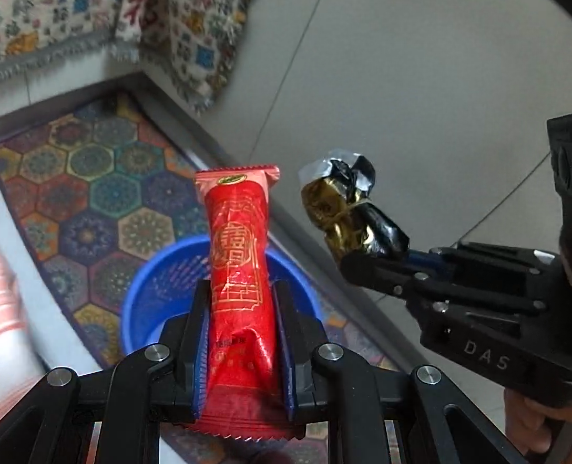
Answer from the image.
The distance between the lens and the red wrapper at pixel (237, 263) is 0.105 metres.
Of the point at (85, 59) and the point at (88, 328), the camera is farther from the point at (85, 59).
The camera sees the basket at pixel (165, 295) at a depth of 0.480 metres.
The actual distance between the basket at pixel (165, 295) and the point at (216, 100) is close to 0.450 metres.
